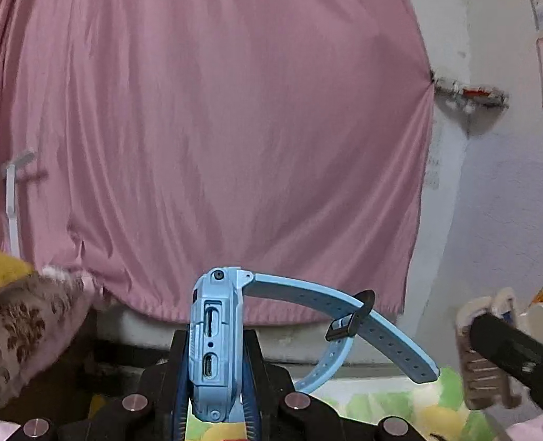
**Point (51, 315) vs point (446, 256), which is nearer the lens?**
Point (51, 315).

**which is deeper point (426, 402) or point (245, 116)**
Point (245, 116).

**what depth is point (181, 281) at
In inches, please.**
~43.4in.

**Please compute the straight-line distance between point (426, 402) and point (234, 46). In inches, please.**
~41.3in.

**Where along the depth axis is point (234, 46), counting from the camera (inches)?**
~37.5in.

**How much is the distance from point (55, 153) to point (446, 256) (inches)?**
~62.5in.

